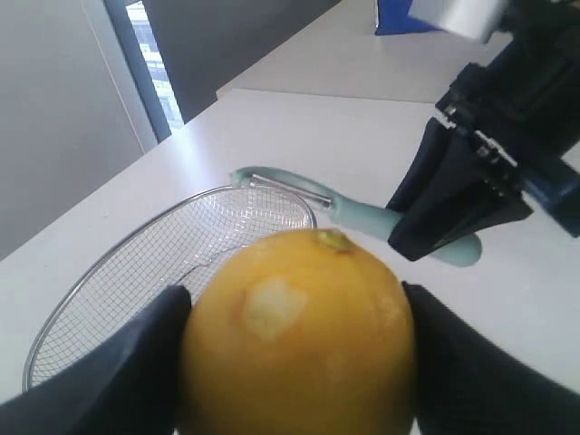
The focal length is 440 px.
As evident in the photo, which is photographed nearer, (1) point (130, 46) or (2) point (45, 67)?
(2) point (45, 67)

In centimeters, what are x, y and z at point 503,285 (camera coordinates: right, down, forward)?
(19.8, 8.2, 41.7)

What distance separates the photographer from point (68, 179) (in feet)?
3.415

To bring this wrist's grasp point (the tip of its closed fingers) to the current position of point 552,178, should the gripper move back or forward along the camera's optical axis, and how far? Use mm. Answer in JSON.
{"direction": "forward", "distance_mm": 78}

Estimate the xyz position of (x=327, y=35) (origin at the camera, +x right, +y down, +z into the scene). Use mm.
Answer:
(97, -408, 1132)

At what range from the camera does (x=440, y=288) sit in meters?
0.428

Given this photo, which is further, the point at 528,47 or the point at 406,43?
the point at 406,43

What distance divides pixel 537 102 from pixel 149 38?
1081 millimetres

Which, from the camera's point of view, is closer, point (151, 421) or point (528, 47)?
point (151, 421)

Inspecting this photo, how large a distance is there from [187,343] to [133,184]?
0.639m

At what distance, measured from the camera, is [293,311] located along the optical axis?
0.285 ft

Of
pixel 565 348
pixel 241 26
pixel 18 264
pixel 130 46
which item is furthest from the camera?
pixel 241 26

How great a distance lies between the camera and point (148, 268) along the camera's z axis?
47.1cm

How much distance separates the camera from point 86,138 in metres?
1.055

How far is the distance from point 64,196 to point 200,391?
3.540 feet

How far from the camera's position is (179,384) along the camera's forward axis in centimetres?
10.1

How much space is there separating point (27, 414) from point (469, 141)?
220 mm

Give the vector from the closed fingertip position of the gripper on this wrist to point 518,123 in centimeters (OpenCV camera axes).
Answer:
(10.6, -6.6, 9.2)

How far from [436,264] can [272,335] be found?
40.1cm

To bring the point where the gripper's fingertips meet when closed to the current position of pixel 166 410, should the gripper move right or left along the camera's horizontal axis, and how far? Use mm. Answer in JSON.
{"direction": "left", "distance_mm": 29}

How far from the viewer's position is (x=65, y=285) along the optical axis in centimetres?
53.3

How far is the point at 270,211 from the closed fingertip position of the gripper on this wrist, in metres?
0.373

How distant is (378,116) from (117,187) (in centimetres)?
43.0

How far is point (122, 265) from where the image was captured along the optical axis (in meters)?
0.455

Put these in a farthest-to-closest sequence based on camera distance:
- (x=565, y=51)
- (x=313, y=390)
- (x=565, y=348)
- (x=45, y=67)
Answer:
(x=45, y=67)
(x=565, y=348)
(x=565, y=51)
(x=313, y=390)

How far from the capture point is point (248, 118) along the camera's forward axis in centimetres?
81.5

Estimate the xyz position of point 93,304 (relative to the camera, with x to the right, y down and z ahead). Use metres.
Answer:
(-0.184, 0.101, 0.425)
